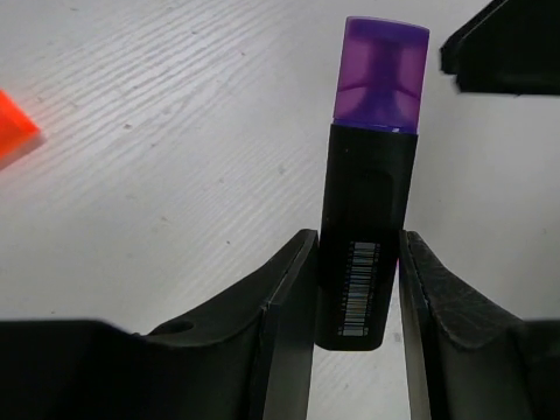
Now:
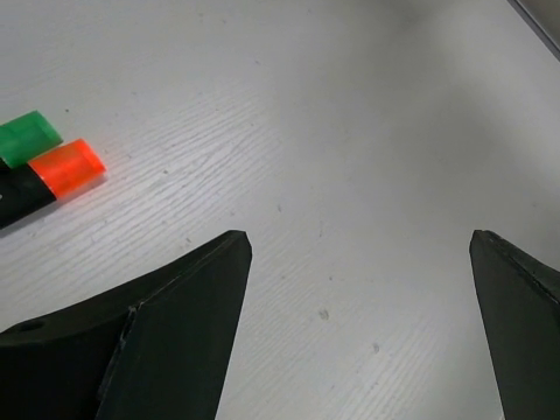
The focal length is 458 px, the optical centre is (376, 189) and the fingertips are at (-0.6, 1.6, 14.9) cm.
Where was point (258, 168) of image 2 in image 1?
[253, 116]
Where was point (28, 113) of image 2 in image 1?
out of view
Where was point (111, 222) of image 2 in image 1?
[56, 200]
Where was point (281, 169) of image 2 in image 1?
[283, 116]
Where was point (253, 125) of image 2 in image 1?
[245, 54]
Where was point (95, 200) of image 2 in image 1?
[31, 170]
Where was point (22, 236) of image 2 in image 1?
out of view
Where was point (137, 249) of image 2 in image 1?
[95, 233]
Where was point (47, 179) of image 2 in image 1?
out of view
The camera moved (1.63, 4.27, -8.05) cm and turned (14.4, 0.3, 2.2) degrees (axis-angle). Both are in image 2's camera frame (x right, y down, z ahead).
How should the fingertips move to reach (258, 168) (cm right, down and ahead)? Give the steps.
In image 1: (253, 116)
Lens distortion: small
With the camera's turn undone = (253, 116) rotated by (-14.4, -0.3, -2.2) degrees = (251, 237)
Shift in y = 237 − 168 = 69 px
Pixels from centre = 237 − 189 = 48 px
Depth = (focal length × move down − pixels from centre × move ahead) / shift = (458 × 4.27 − 48 × (-8.05)) / 69 = (1955.66 − (-386.4)) / 69 = 2342.06 / 69 = 33.9 cm
Right of the camera = (x − centre x) × depth / focal length = (258 − 376) × 33.9 / 458 = -8.7 cm
Down from the camera = (y − centre y) × depth / focal length = (168 − 189) × 33.9 / 458 = -1.6 cm
Offset = (right, down, depth) − fingertips = (-8.7, -1.6, 33.9) − (-0.6, 1.6, 14.9) = (-8.1, -3.2, 19.0) cm
Would the fingertips close on that exact spot? no
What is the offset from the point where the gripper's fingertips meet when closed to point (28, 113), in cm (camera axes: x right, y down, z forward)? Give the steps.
In image 1: out of view, so can't triangulate
Depth by eye ≈ 27.1 cm
Right of the camera ≈ -20.9 cm
Down from the camera ≈ -4.6 cm
Offset = (right, down, depth) − fingertips = (-20.9, -4.6, 27.1) − (-0.6, 1.6, 14.9) = (-20.3, -6.2, 12.2) cm
Would the fingertips close on that exact spot? no
